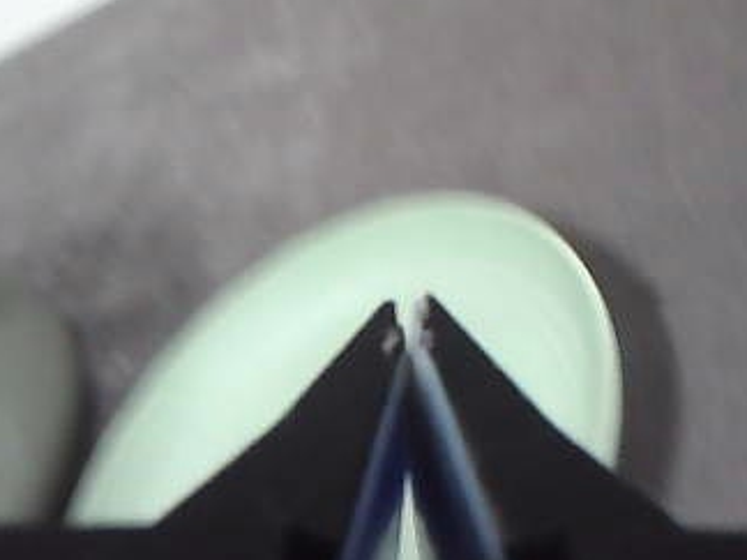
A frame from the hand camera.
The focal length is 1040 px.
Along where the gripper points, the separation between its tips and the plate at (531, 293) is 19.0 centimeters.
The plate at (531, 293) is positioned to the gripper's right.
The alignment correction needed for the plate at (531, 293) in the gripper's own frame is 3.9 centimeters right and 10.0 centimeters down.
